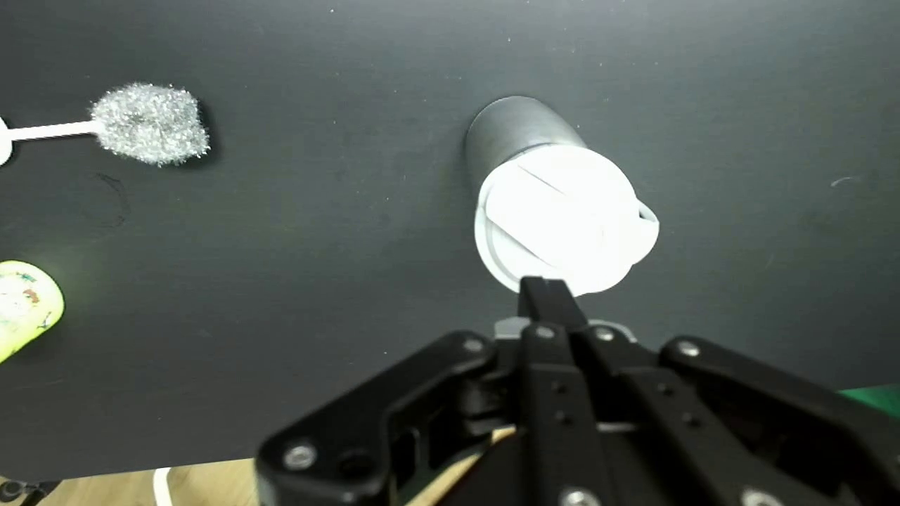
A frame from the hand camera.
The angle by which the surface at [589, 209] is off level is 14°.
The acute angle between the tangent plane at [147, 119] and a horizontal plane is 14°.
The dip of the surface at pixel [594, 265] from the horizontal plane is 16°.
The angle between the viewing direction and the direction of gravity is 22°.
